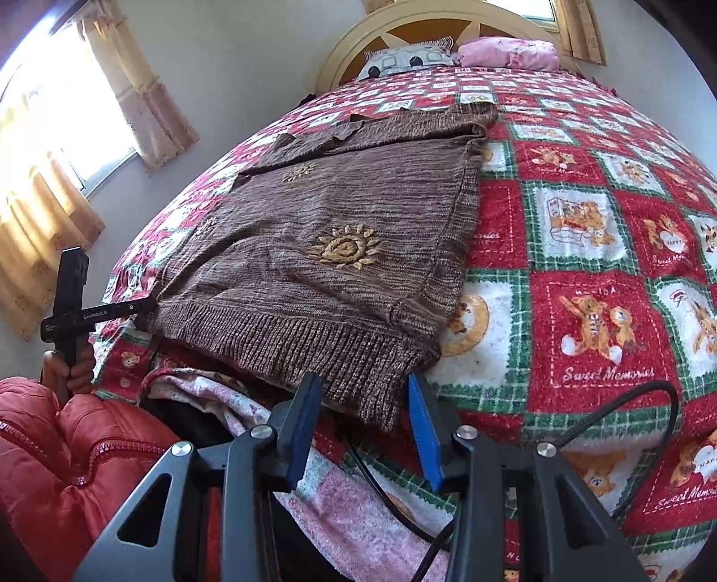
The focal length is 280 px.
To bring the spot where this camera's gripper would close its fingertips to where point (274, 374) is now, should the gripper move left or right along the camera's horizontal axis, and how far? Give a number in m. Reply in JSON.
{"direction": "left", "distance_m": 0.056}

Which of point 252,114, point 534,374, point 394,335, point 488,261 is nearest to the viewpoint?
point 534,374

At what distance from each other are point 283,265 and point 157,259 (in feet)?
1.133

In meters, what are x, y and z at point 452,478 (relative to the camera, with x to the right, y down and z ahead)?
(0.024, 0.046, 0.061)

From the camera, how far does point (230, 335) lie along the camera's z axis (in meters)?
0.198

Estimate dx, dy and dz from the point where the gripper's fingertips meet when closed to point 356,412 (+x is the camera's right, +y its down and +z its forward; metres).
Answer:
(-0.004, 0.019, 0.010)

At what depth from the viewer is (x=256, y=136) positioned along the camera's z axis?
841mm

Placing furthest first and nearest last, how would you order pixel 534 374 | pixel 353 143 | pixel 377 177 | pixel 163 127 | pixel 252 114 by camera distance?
pixel 252 114 → pixel 163 127 → pixel 353 143 → pixel 377 177 → pixel 534 374

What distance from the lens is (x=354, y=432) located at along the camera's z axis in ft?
0.543

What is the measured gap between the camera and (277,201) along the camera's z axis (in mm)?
318

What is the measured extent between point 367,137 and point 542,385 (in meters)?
0.415

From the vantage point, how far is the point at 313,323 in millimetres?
174

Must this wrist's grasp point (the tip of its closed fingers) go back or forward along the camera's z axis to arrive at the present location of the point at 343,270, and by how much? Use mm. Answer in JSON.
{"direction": "forward", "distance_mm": 55}

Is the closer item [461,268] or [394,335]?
[394,335]

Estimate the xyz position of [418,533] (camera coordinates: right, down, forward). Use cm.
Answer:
(3.0, 12.0, 10.8)

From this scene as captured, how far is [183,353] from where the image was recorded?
271mm

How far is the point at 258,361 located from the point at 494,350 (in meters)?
0.144

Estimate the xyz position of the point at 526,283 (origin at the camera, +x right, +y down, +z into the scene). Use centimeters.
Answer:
(9.9, -1.5, 14.5)

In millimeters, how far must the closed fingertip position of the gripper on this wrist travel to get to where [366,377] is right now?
11

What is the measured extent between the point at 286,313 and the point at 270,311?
18 mm

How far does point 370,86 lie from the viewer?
914 mm

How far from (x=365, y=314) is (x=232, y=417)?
0.130 meters

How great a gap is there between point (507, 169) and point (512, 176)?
0.43 inches

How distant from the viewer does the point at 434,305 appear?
15.3cm

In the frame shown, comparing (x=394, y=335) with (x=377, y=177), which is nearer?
(x=394, y=335)

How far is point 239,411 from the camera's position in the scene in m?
0.180

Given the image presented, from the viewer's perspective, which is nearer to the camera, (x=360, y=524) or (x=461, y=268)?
(x=360, y=524)
